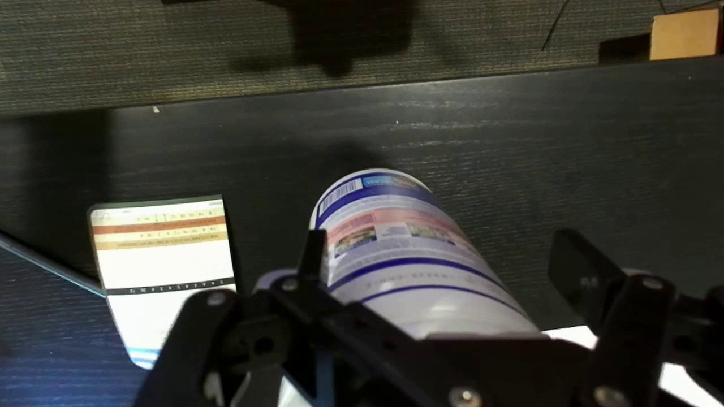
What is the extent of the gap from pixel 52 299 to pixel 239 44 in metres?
0.810

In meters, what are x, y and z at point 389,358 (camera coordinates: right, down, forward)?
(0.005, 0.030, 0.081)

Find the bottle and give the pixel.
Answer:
(396, 237)

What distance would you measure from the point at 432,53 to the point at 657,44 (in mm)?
462

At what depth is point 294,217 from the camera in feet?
1.058

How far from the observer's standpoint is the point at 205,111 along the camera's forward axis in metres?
0.298

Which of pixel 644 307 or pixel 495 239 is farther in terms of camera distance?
pixel 495 239

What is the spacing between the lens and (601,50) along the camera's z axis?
1.049m

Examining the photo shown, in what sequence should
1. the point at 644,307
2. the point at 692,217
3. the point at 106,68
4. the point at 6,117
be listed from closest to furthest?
the point at 644,307 < the point at 6,117 < the point at 692,217 < the point at 106,68

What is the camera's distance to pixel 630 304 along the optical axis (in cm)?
10.1

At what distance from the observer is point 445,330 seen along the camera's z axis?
11.1cm

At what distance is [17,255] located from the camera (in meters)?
0.322

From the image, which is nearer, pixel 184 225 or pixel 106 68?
pixel 184 225

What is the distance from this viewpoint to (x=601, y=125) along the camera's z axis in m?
0.313

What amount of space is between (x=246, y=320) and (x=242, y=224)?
0.222 m

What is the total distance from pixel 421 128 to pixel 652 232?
0.701 ft

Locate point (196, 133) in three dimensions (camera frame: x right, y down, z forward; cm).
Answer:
(-12.2, -5.2, 30.2)

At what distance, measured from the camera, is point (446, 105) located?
30.4 cm
